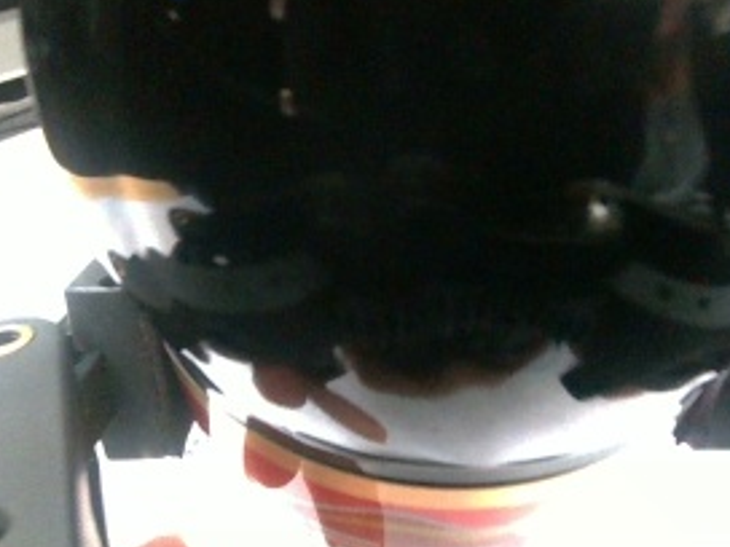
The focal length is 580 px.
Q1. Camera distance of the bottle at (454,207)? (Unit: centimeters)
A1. 5.3 centimeters from the camera.

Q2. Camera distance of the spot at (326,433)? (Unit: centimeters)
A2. 7.6 centimeters from the camera.

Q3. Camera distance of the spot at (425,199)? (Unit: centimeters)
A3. 5.2 centimeters from the camera.

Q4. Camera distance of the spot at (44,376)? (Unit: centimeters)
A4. 7.2 centimeters from the camera.

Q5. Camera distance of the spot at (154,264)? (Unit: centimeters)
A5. 6.3 centimeters from the camera.

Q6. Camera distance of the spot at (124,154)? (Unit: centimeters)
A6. 5.6 centimeters from the camera.

